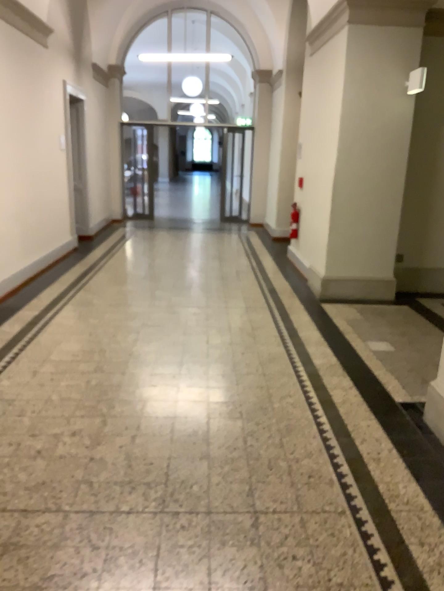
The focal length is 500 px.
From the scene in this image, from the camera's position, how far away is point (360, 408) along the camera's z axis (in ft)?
10.2

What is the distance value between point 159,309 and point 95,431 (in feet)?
7.38

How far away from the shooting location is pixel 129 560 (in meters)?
1.90

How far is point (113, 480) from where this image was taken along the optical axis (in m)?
2.37

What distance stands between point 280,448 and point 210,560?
86cm

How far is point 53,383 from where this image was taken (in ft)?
10.9

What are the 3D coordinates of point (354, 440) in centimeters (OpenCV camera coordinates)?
(73, 84, 274)

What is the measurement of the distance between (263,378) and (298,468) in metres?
1.04

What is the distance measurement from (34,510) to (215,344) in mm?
2156

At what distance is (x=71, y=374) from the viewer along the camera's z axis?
3.47m

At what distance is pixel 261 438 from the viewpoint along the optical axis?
276 cm

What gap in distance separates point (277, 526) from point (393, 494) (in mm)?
605

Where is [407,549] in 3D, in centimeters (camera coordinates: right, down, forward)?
(75, 105, 200)

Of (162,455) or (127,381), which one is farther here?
(127,381)

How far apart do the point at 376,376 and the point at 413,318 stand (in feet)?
5.47

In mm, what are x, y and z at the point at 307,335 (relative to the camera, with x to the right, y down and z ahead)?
(759, 402, 4355)

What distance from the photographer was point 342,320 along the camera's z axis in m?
4.79

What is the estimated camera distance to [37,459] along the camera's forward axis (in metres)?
2.51

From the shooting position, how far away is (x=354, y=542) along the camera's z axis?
2021mm
